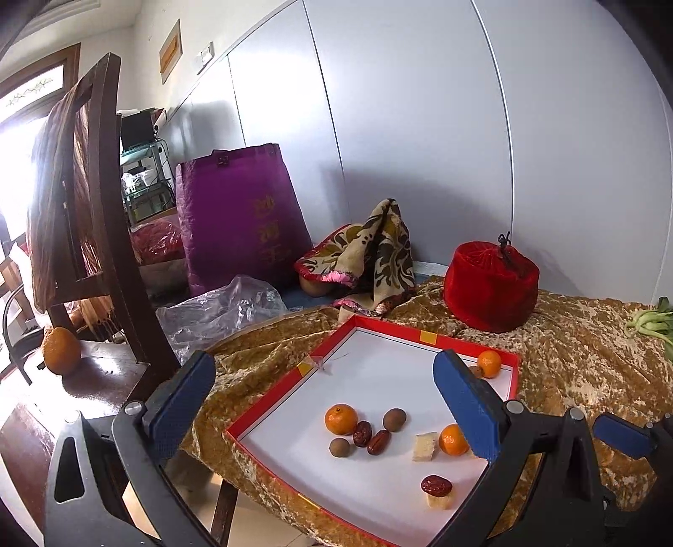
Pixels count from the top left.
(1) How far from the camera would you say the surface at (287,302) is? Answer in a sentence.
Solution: Relative to the camera, the surface at (287,302) sits at a depth of 53.3 cm.
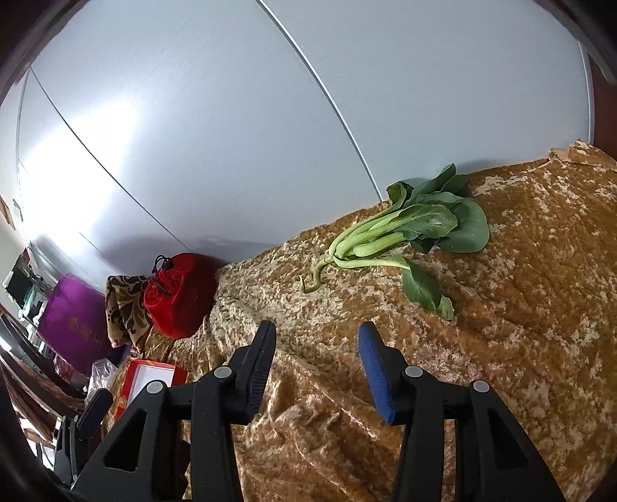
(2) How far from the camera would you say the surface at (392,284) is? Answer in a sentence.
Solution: Relative to the camera, the surface at (392,284) sits at a depth of 24.6 cm.
